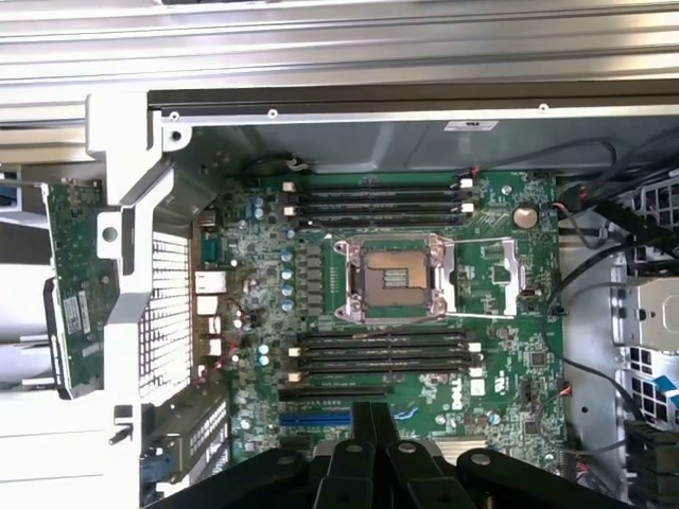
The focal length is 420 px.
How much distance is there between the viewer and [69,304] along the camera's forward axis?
0.298 meters

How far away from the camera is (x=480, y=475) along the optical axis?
0.095m

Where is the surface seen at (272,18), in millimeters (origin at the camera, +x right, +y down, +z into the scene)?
(-61, -221, 380)

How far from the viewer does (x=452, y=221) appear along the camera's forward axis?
0.358m

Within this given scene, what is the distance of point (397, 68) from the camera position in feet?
1.234

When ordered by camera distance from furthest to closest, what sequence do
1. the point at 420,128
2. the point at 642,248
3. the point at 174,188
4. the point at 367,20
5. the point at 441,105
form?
the point at 367,20 → the point at 642,248 → the point at 420,128 → the point at 174,188 → the point at 441,105

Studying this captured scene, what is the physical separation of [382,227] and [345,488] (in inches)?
11.30

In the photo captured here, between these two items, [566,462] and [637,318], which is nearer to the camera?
[637,318]

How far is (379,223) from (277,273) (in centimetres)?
9.7

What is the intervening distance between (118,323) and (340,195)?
0.682ft

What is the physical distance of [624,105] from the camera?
0.209 meters

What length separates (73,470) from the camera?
0.368m

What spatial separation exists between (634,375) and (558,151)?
210 mm

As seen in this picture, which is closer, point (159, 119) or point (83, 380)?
point (159, 119)

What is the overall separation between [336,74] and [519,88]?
8.20 inches

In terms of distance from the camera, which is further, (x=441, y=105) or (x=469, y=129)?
(x=469, y=129)

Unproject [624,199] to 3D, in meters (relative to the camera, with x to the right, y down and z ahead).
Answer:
(0.248, -0.052, 0.358)

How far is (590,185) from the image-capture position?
12.34 inches

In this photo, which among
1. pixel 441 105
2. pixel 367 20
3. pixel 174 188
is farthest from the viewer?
pixel 367 20

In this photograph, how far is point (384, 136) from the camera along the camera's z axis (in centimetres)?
26.5

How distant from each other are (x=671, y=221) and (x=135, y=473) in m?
0.393

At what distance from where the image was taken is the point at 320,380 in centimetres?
35.5

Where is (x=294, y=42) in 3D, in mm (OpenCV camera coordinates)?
(-40, -198, 379)
